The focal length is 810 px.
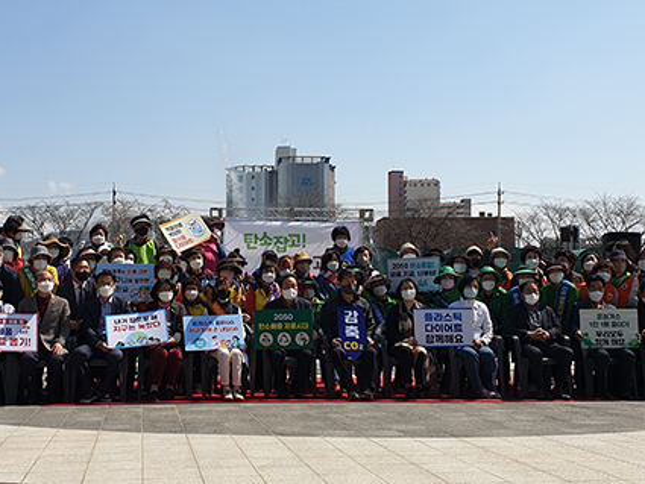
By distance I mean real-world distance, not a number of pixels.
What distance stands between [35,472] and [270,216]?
72.3 ft

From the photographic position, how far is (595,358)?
10.5 m

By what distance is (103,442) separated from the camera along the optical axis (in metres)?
6.79

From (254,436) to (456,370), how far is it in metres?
3.79

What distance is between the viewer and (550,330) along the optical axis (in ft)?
35.0

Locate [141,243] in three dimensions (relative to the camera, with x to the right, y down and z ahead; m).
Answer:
(-2.74, 0.02, 12.10)

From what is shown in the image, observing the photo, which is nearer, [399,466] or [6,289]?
[399,466]

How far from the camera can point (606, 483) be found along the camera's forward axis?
220 inches

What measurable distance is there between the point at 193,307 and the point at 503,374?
3.93 metres

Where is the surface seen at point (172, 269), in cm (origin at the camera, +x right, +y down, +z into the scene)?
(-200, 36, 1065)

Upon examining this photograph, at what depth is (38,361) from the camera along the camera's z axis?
921 centimetres

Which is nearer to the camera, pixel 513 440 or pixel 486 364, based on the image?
pixel 513 440

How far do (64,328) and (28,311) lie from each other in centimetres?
48

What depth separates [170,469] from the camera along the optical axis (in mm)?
5795

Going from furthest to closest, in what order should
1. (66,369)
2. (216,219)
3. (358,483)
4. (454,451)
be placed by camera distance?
(216,219), (66,369), (454,451), (358,483)

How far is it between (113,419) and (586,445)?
14.4ft

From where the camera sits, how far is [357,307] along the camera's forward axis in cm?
1020

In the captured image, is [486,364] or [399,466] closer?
[399,466]

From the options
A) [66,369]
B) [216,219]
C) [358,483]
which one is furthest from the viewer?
[216,219]

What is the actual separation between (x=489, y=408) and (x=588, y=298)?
9.17 ft

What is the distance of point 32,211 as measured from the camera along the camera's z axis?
58369 mm

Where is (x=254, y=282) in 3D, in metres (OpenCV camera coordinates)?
(-0.94, 0.56, 11.03)

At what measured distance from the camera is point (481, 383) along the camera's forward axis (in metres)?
10.2
